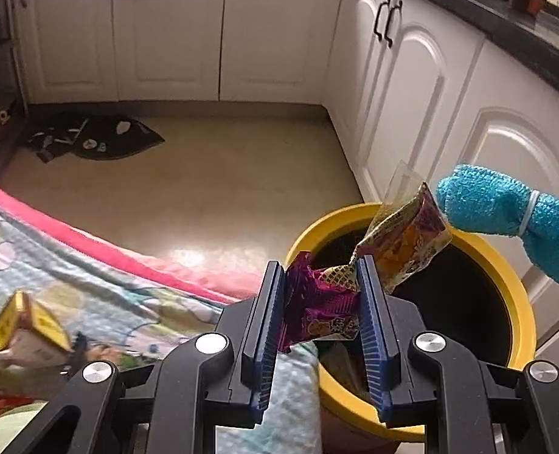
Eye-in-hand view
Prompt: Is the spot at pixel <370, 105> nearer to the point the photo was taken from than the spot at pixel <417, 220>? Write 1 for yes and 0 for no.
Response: 0

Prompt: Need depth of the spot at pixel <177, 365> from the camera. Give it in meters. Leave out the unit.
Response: 0.076

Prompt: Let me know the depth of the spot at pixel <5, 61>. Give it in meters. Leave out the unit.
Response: 1.077

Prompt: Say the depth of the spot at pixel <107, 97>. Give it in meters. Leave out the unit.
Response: 1.327

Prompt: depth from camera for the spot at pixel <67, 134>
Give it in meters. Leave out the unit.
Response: 1.275

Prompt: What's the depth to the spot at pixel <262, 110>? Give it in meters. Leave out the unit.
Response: 1.460

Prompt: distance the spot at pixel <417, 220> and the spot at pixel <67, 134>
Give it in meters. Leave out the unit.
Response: 1.489

